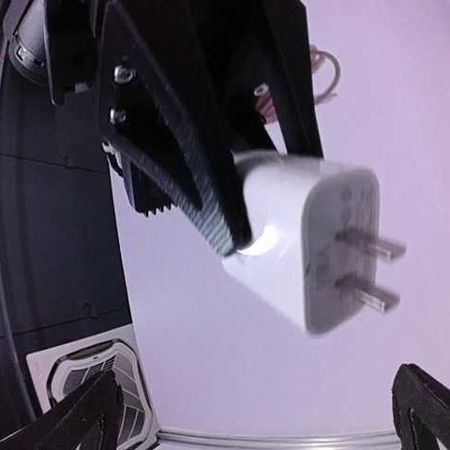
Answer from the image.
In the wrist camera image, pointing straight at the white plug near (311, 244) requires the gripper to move up.
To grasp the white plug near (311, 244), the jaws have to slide right.
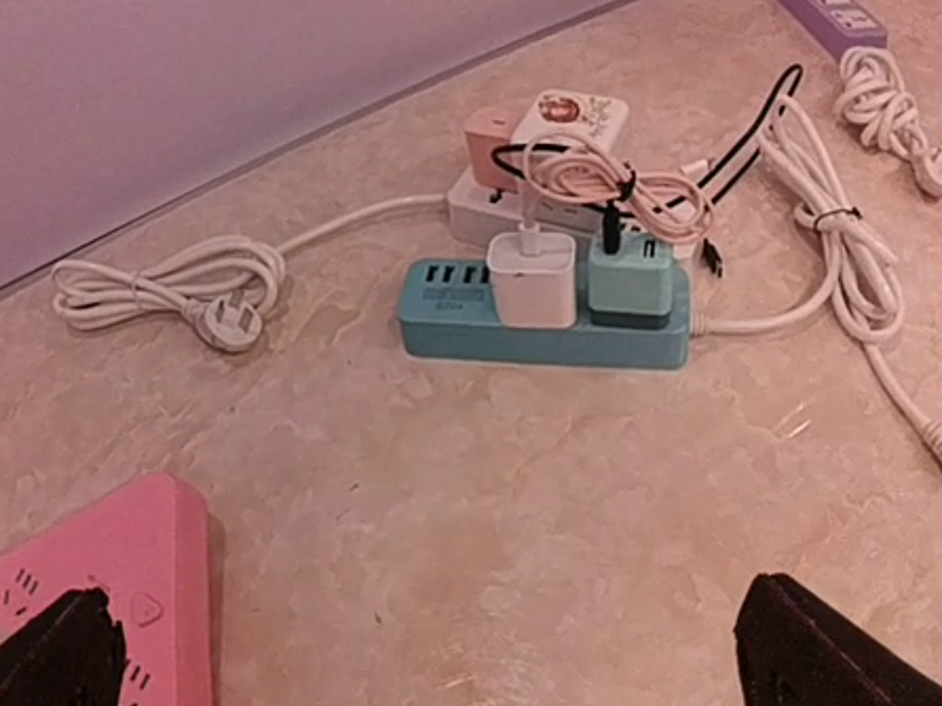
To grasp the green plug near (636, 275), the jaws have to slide right.
